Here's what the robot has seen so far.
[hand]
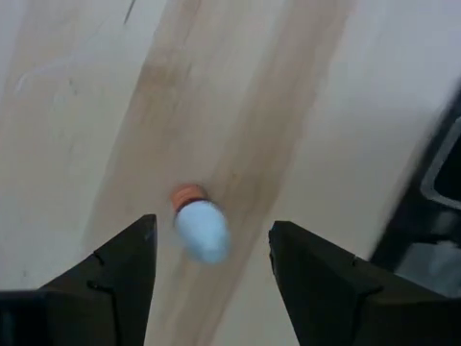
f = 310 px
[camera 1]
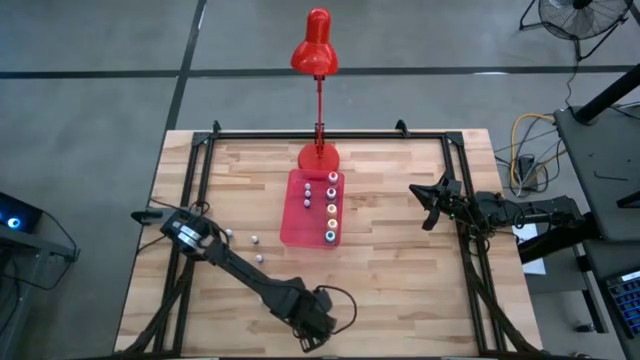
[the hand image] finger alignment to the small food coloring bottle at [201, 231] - left by 0.5 cm and down by 0.6 cm
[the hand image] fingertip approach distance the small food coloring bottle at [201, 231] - 0.9 cm
